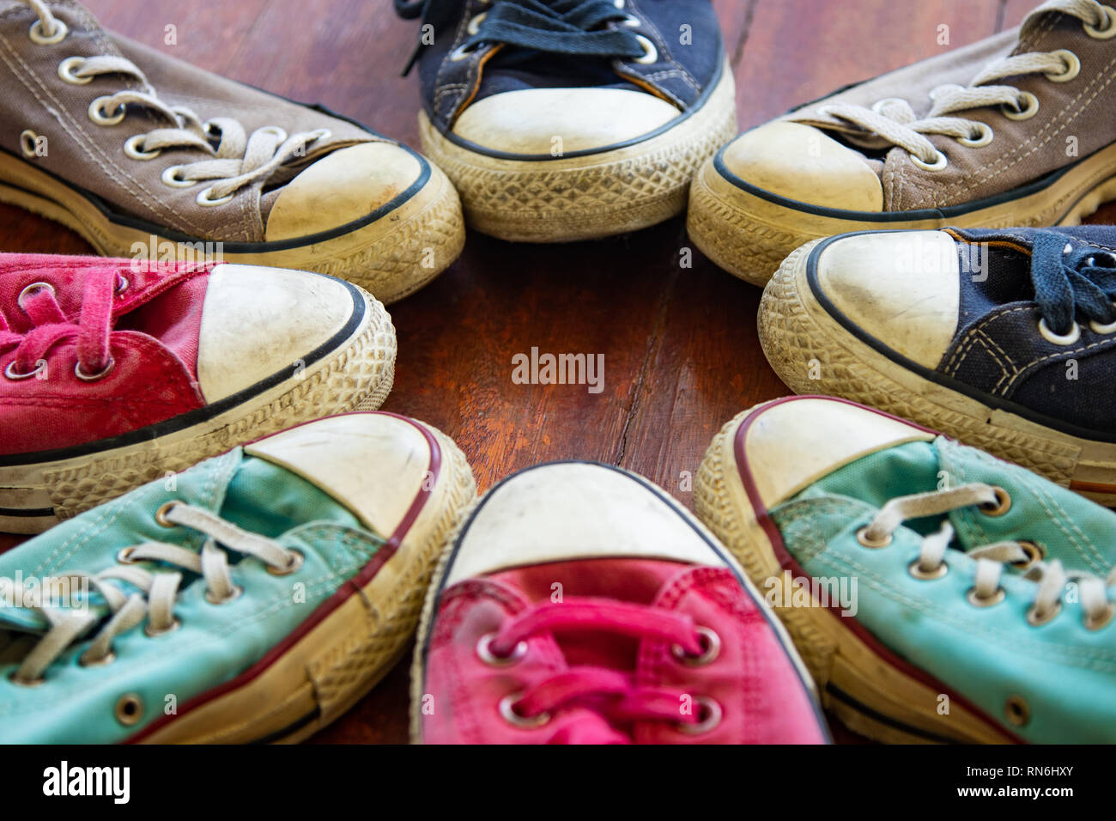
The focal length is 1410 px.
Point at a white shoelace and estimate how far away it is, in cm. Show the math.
Position in the image: (151, 587)
Endpoints: (12, 677), (256, 534)
Apparent size = sqrt((256 - 12)^2 + (677 - 534)^2) = 283 px
True size ≈ 7.4 cm
Depth = focal length * true size / apparent size = 1410 * 7.4 / 283 = 36.9 cm
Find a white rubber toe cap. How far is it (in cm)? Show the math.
Position in the image: (575, 523)
Endpoints: (468, 527), (688, 520)
Apparent size = sqrt((688 - 468)^2 + (527 - 520)^2) = 220 px
True size ≈ 5.9 cm
Depth = focal length * true size / apparent size = 1410 * 5.9 / 220 = 37.8 cm
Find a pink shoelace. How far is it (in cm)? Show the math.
Position in the image: (594, 680)
Endpoints: (495, 658), (706, 649)
Apparent size = sqrt((706 - 495)^2 + (658 - 649)^2) = 211 px
True size ≈ 5.2 cm
Depth = focal length * true size / apparent size = 1410 * 5.2 / 211 = 34.7 cm
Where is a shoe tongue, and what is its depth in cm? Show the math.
Position in the image: (599, 587)
Endpoints: (492, 576), (691, 568)
Apparent size = sqrt((691 - 492)^2 + (576 - 568)^2) = 199 px
True size ≈ 5.1 cm
Depth = focal length * true size / apparent size = 1410 * 5.1 / 199 = 36.1 cm
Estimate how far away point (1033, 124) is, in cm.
47.3
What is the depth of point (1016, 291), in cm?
42.6
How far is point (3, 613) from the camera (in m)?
0.357
